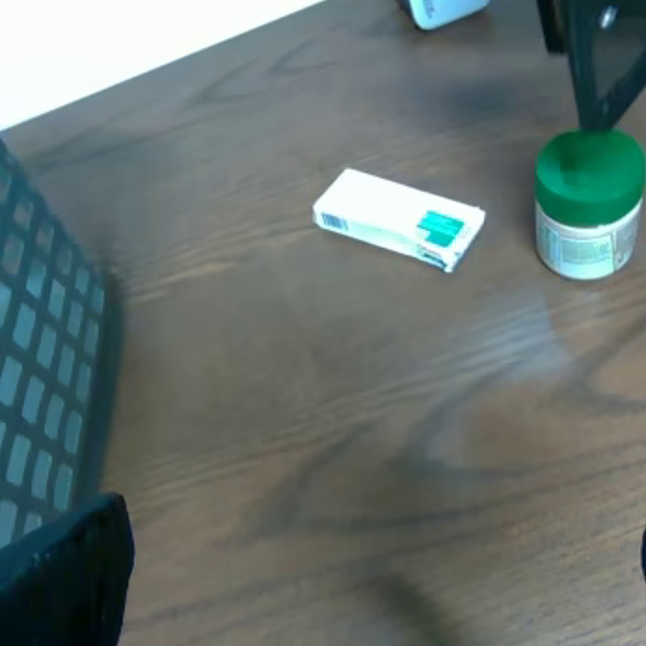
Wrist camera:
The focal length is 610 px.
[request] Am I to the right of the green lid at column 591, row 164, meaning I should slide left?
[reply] No.
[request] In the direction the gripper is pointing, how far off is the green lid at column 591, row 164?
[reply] 29.8 cm.
